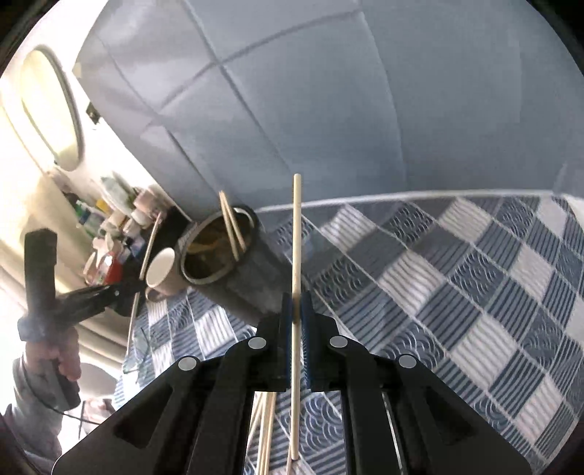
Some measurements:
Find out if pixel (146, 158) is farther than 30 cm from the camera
Yep.
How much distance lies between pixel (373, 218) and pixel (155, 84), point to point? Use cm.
47 cm.
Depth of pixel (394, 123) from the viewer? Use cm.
26 cm.
